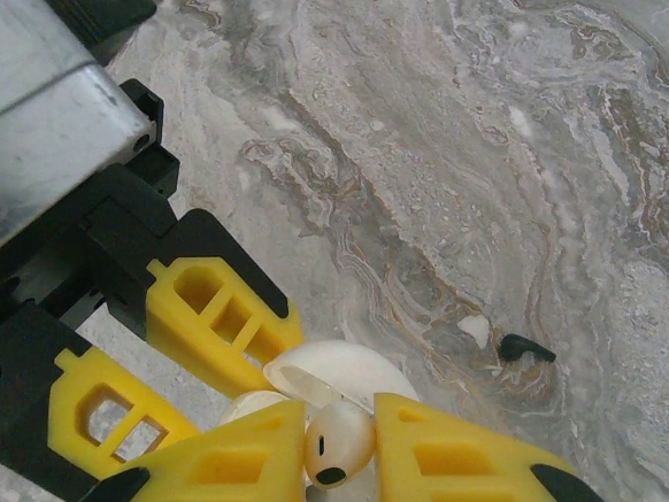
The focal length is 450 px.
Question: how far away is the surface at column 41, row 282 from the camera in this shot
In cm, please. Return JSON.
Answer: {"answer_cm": 10.3}

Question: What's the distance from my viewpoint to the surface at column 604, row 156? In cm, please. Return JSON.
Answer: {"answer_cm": 33.8}

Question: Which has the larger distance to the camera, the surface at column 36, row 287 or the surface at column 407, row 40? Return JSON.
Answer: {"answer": "surface at column 407, row 40"}

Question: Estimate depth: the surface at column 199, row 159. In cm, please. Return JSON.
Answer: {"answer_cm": 36.0}

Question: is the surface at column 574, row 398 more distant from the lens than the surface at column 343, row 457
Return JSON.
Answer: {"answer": true}

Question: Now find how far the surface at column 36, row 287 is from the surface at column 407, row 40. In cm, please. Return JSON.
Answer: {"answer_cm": 38.9}

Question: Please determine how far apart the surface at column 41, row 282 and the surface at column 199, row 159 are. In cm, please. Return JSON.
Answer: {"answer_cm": 27.3}

